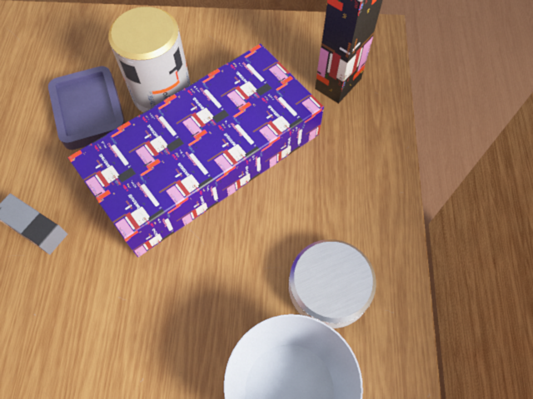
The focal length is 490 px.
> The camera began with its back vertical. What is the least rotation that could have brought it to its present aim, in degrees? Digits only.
65
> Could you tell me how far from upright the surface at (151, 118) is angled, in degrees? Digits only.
90
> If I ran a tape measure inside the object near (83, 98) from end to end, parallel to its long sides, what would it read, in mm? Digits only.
82
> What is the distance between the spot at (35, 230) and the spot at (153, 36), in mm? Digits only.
237
